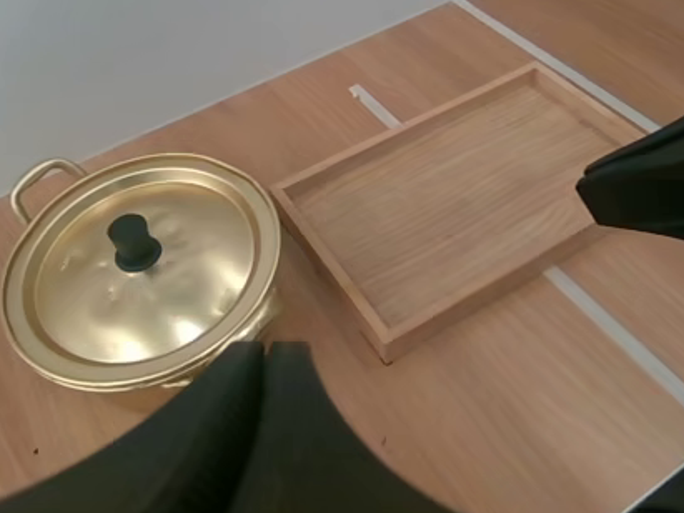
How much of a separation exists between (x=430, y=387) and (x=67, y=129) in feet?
1.18

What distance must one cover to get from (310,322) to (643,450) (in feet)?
0.69

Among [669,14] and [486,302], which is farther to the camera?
[669,14]

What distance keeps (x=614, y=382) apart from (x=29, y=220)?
38.1 cm

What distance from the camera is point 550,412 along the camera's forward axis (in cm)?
38.6

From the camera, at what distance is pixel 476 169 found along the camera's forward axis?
0.50 metres

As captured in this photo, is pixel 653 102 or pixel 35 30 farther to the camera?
pixel 653 102

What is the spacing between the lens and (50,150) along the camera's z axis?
1.748 feet

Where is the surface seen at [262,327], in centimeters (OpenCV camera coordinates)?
(-4.0, 3.5, 33.2)

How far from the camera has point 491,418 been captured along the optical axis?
38.7 centimetres

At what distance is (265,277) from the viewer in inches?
14.56

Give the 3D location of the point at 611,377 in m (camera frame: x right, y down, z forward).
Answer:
(0.162, 0.072, 0.395)

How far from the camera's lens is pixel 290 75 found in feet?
1.98

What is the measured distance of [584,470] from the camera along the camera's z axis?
0.36 metres

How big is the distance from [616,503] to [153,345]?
261mm

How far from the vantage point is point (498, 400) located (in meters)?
0.39

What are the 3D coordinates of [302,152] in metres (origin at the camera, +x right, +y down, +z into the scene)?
(-0.033, -0.088, 0.538)

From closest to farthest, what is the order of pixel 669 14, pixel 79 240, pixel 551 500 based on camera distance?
1. pixel 551 500
2. pixel 79 240
3. pixel 669 14

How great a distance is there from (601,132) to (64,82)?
426 mm

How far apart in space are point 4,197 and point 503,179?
0.41 m

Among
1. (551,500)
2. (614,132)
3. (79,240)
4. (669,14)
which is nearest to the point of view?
(551,500)

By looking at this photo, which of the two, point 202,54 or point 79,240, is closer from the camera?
point 79,240

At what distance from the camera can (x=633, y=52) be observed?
57.8 centimetres
